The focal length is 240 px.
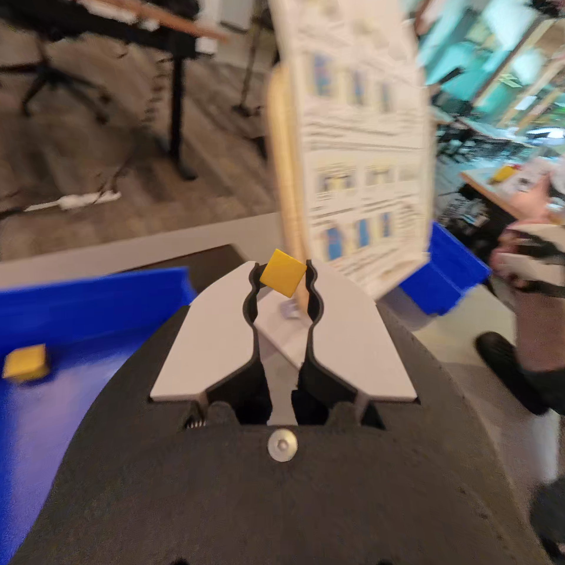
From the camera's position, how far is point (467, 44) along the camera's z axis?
4879 millimetres

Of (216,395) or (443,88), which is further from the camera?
(443,88)

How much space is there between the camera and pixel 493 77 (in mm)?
4900

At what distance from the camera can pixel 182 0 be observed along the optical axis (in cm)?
104.2

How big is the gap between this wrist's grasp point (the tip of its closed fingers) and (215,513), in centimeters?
11.5

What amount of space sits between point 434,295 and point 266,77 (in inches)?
206.78

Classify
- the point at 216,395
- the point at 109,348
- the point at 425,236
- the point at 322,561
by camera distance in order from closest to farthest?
the point at 322,561
the point at 216,395
the point at 109,348
the point at 425,236

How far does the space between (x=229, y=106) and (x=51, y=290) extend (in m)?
3.421

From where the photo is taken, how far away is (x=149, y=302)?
30.7 centimetres

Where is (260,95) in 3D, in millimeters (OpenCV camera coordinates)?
(-324, -2801, 3551)

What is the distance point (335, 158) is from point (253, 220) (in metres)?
0.360

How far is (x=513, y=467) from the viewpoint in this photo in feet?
1.336

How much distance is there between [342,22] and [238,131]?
9.037ft

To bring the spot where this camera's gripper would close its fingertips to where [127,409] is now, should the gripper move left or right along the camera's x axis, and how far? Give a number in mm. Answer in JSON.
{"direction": "left", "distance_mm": 39}

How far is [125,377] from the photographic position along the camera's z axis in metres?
0.066

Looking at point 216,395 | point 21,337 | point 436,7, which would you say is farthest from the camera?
point 436,7

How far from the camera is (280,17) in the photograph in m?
0.168

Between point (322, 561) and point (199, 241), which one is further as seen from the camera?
point (199, 241)

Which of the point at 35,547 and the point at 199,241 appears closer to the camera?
the point at 35,547

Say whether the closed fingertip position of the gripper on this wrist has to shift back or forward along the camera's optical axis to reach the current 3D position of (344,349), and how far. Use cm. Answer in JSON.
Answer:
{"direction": "back", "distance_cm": 6.9}

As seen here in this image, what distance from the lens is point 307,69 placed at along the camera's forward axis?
187 millimetres

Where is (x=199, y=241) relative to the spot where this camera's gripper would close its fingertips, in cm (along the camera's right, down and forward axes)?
(-16.5, -7.0, 32.3)

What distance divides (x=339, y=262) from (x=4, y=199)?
170.1 centimetres

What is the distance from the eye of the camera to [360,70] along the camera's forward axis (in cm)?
23.7

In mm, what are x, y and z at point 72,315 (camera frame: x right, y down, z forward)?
(-236, 37, 266)

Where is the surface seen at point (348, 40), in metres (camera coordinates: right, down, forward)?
(0.062, -0.227, 0.223)

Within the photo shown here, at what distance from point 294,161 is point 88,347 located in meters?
0.326
